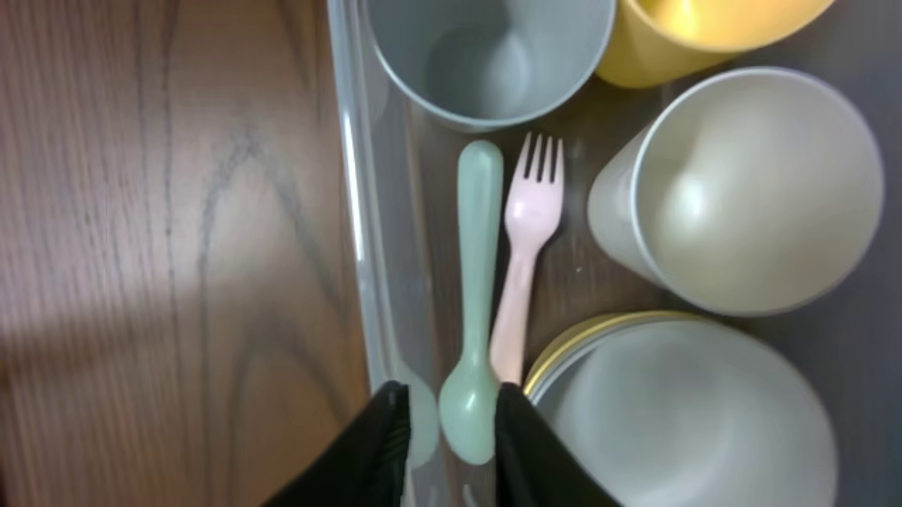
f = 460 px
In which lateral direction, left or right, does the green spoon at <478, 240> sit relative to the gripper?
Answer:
right
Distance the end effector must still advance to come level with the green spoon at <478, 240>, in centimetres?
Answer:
12.7 cm
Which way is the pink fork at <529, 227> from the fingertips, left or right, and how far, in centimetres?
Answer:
3.8 cm to the right
